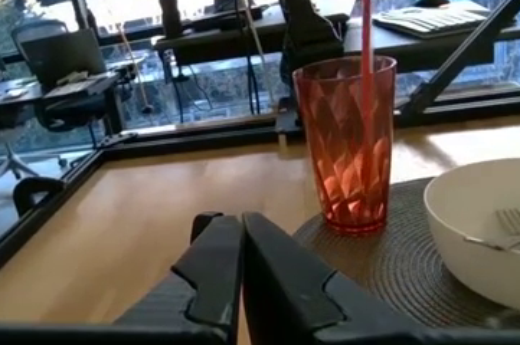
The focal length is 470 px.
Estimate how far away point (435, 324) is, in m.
0.327
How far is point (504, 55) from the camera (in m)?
1.105
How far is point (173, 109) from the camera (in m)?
3.244
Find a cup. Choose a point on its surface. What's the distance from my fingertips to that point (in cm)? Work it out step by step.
Where the fingertips would meet: pixel (240, 233), depth ≈ 11.0 cm
Cup: pixel (347, 132), depth ≈ 42.0 cm
Forward = object depth − fingertip depth = 42.0 − 11.0 = 31.0 cm
Right of the fingertips ≈ 12.6 cm
Down from the fingertips ≈ -3.7 cm
Distance = √(forward² + right² + down²) = √(31.0² + 12.6² + (-3.7)²) = 33.7 cm
